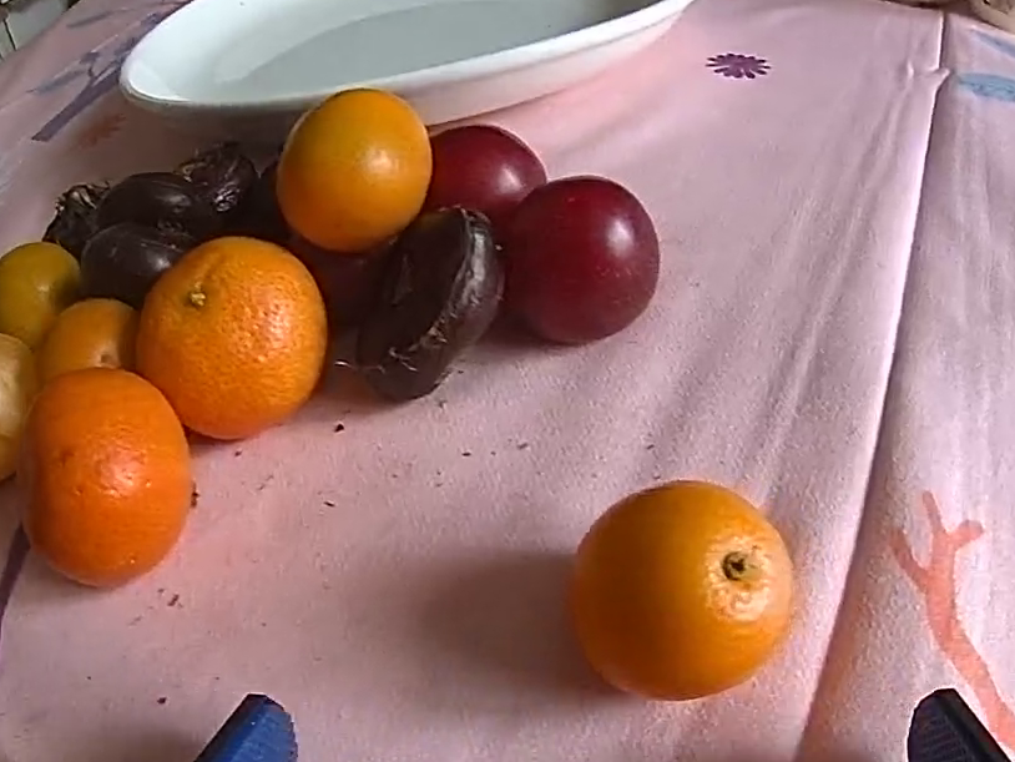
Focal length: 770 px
[INFO] the lone orange width across (inches): 1.4
[INFO] camera depth of the lone orange (inches): 4.3
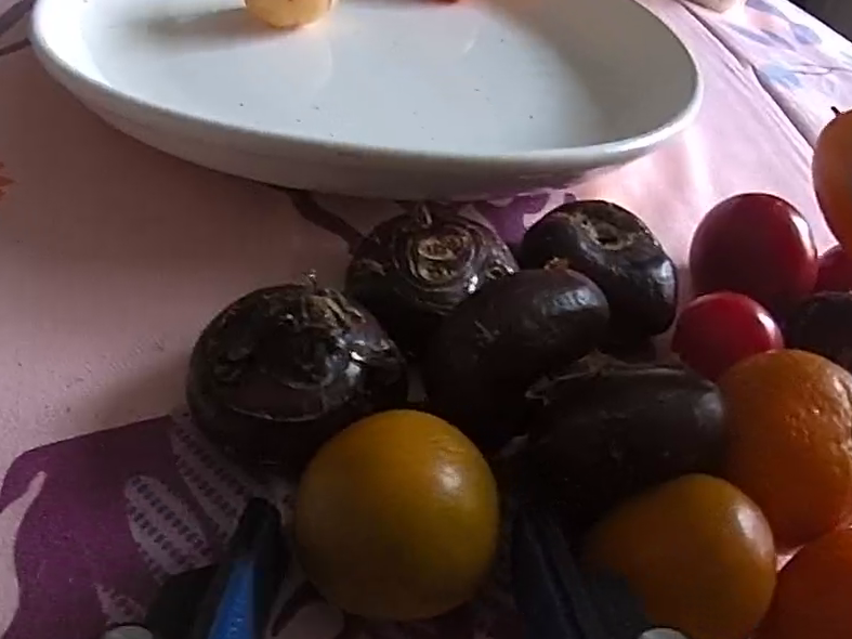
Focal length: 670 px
[INFO] the yellow-green orange width across (inches): 1.4
[INFO] camera depth of the yellow-green orange (inches): 3.9
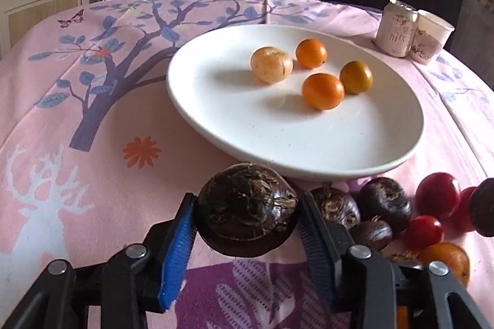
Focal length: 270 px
[INFO] the pale yellow fruit width across (inches): 1.6
[INFO] camera depth of the pale yellow fruit (inches): 10.2
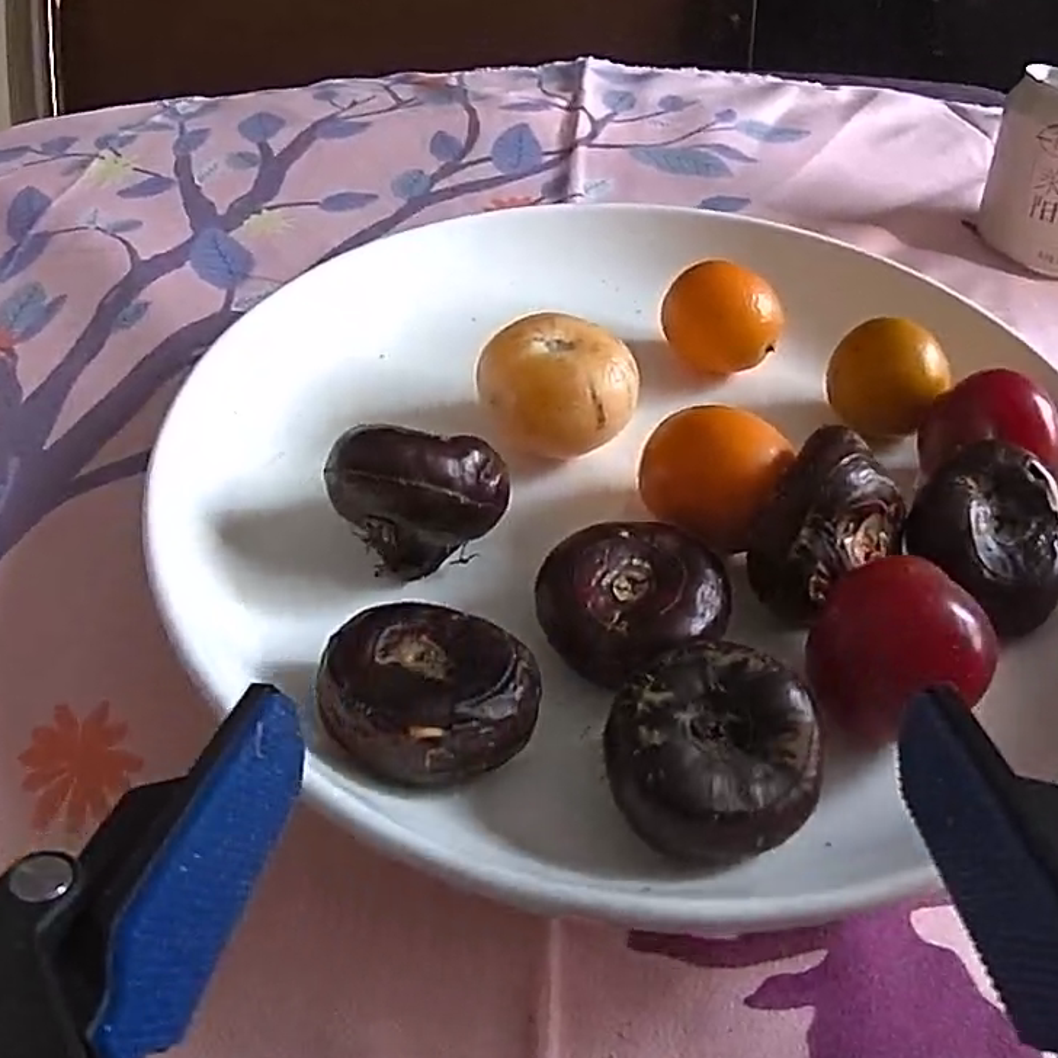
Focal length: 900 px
[INFO] the dark chestnut width across (inches): 1.6
[INFO] camera depth of the dark chestnut (inches): 5.9
